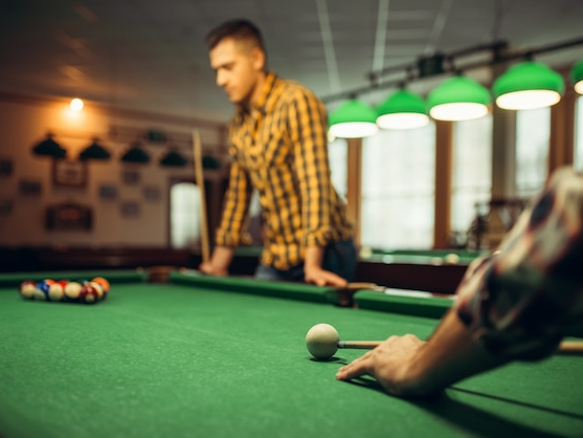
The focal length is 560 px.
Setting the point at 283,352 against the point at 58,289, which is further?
the point at 58,289

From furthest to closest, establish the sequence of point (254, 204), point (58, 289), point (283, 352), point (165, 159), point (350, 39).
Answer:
point (254, 204) > point (165, 159) > point (350, 39) > point (58, 289) > point (283, 352)

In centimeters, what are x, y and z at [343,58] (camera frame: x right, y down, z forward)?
(68, -208, 720)

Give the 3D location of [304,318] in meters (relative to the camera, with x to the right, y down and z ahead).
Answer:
(0.04, 0.32, 1.80)

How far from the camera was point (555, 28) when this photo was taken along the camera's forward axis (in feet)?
20.7

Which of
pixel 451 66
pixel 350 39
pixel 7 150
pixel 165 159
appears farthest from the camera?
pixel 7 150

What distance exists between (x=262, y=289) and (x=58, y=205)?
335 inches

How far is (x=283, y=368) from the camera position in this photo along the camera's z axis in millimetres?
1119

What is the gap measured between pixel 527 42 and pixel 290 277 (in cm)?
554

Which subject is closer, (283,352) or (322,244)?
(283,352)

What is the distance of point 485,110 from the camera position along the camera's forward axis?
15.0 feet

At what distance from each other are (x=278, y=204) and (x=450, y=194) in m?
6.91

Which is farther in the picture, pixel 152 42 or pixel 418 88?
pixel 418 88

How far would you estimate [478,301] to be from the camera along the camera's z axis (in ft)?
2.27

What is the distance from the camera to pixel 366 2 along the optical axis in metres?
5.43

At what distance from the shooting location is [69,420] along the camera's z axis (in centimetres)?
77

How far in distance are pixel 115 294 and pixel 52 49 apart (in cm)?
546

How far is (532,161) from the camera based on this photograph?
26.9ft

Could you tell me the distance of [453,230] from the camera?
30.0ft

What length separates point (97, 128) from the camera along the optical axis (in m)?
10.3

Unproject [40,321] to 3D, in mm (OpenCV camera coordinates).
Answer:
(-791, 321, 1749)

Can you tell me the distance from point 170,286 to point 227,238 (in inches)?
17.3

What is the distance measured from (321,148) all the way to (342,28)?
4037 millimetres
